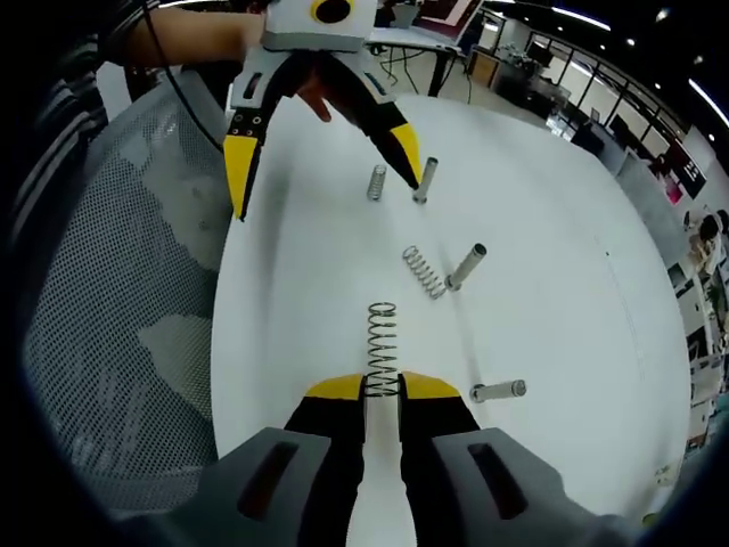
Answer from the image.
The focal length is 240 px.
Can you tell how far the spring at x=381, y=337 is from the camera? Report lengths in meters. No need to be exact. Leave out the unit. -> 0.18
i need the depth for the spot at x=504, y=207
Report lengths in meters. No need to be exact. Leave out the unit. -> 0.29
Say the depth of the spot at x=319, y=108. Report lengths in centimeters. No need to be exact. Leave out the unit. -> 18
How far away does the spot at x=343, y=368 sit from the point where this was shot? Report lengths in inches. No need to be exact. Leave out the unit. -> 7
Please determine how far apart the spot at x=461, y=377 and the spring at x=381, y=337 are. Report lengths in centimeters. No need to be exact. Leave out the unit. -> 8
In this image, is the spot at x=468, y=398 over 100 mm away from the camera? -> Yes
